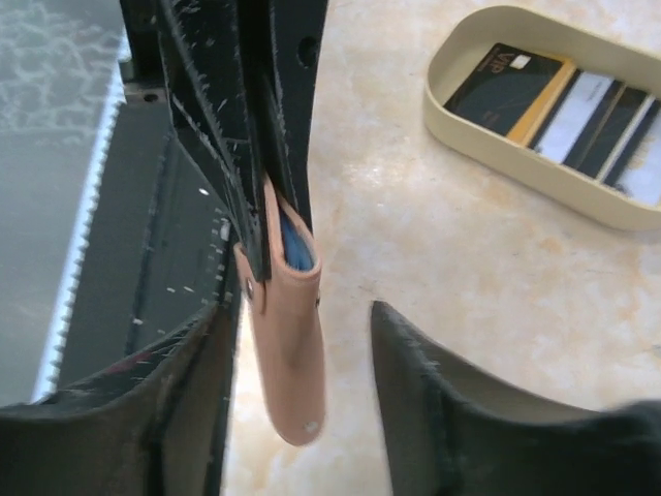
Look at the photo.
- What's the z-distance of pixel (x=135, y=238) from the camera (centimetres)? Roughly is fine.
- 34 centimetres
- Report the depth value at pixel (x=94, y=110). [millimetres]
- 380 millimetres
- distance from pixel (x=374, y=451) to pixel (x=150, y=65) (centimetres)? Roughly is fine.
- 24 centimetres
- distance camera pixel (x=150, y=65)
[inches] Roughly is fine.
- 7 inches
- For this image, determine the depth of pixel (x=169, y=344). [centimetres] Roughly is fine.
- 10 centimetres
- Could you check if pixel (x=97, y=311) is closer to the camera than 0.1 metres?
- nope
